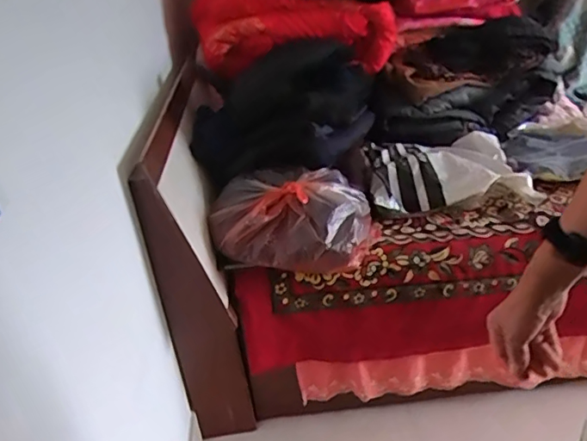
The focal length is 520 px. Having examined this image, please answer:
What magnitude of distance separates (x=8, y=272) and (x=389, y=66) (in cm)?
138.0

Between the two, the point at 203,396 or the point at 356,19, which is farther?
the point at 356,19

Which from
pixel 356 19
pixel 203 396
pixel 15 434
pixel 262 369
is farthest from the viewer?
pixel 356 19

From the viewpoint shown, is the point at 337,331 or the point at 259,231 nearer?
the point at 259,231

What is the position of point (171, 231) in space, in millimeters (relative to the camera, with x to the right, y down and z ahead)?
(-290, 26, 1234)

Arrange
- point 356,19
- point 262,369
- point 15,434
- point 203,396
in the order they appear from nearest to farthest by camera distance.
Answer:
point 15,434 < point 262,369 < point 203,396 < point 356,19

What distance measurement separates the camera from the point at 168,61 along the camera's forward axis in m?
1.77

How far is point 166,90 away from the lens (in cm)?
148.1

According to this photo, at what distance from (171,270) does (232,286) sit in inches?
6.57

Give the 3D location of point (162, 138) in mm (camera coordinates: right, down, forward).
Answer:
(-303, -190, 1198)

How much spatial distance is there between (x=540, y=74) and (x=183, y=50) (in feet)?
3.91

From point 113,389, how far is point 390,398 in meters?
0.74

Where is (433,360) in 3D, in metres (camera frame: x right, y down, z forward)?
(0.379, 0.379, 1.404)

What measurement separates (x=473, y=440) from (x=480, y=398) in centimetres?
12.9

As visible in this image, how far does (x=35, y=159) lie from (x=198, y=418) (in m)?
0.85

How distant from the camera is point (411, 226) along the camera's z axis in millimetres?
1367

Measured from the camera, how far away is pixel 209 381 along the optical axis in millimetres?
1453

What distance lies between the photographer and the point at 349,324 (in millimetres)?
1382

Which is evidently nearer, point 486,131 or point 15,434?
point 15,434

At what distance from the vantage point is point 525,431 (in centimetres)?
132.5

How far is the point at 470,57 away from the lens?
1815 millimetres

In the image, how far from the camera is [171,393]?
4.568ft

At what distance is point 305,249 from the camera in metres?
1.15
